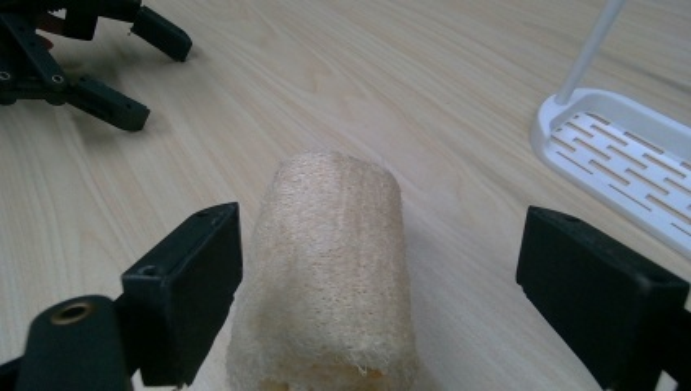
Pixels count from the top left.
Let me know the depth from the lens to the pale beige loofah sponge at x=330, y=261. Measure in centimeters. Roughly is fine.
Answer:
That's 11 cm.
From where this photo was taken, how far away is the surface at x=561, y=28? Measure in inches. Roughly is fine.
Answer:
Roughly 11 in.
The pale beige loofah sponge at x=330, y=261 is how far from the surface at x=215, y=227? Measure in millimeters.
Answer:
Close to 43 mm.
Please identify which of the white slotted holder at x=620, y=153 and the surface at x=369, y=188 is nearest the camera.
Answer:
The closer one is the surface at x=369, y=188.
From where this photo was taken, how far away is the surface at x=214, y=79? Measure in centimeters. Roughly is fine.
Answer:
Depth: 27 cm.
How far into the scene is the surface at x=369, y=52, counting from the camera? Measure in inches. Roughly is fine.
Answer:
About 11 in from the camera.
